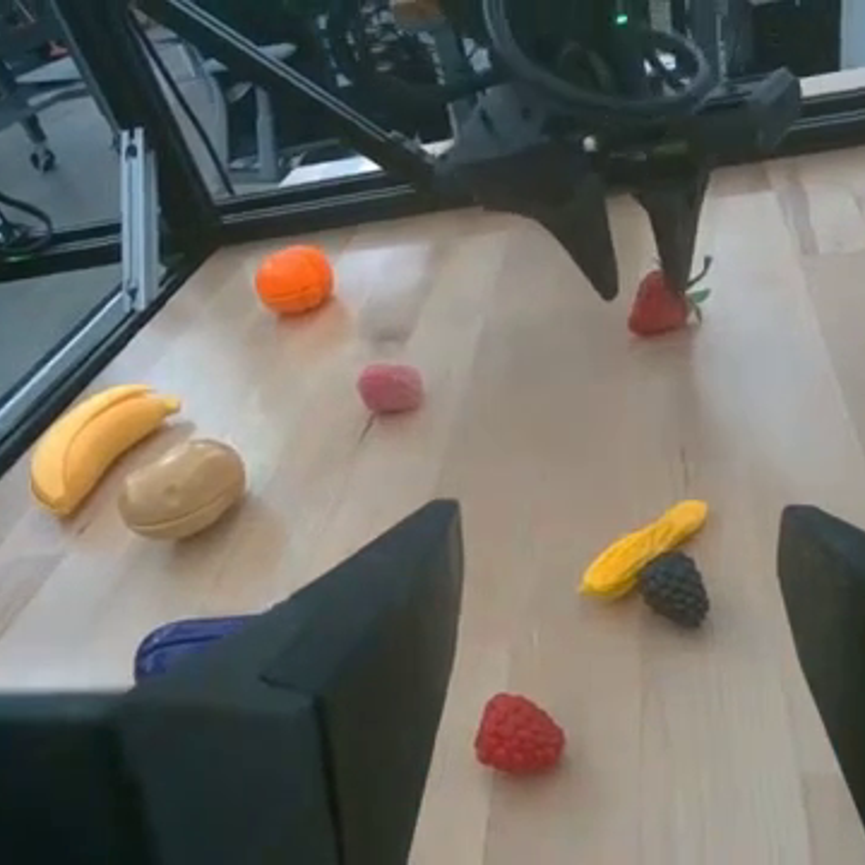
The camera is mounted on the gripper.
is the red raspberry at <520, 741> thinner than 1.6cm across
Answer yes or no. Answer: no
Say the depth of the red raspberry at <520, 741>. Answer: It's about 240mm away.
